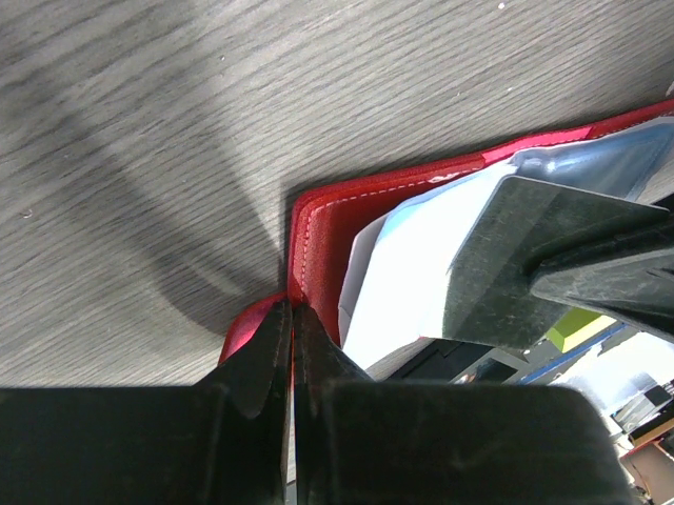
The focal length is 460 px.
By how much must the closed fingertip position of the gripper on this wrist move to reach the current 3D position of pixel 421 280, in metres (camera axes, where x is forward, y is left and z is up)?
(0.015, -0.046, 0.009)

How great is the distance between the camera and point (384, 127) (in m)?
0.116

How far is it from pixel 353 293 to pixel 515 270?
6.3cm

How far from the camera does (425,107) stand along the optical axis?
4.65 inches

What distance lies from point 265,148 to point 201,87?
0.84 inches

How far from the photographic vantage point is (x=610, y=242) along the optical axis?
6.21 inches

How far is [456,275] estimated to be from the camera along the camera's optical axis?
17.0cm

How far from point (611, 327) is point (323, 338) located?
1.098 feet

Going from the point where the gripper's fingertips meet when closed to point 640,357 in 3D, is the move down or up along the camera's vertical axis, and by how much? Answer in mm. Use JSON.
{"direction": "down", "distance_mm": 94}

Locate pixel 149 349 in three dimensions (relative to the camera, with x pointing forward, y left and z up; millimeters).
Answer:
(134, 57, -30)

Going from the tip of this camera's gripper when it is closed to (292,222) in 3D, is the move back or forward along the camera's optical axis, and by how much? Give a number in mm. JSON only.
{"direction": "back", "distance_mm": 26}

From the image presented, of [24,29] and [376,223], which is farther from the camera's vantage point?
[376,223]

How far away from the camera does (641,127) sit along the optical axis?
162mm

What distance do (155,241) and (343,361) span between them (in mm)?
53

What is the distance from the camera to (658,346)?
508 mm

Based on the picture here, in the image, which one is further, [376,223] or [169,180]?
[376,223]

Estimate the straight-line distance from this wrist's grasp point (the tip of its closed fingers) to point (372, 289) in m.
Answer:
0.029

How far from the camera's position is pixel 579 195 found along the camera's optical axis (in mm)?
149

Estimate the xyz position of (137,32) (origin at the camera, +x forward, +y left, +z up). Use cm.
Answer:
(7.4, 3.4, 3.8)

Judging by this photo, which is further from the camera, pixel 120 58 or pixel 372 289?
pixel 372 289

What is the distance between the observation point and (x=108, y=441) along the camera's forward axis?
3.0 centimetres

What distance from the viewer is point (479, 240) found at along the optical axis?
0.160 metres

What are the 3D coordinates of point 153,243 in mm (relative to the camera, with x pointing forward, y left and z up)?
(107, 45, 2)

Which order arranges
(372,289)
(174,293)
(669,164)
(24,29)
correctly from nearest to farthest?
(24,29) < (174,293) < (372,289) < (669,164)

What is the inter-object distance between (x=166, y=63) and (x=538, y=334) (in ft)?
0.587

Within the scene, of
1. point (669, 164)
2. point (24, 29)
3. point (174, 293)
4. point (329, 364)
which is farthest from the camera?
point (669, 164)

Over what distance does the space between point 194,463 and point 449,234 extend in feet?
0.432
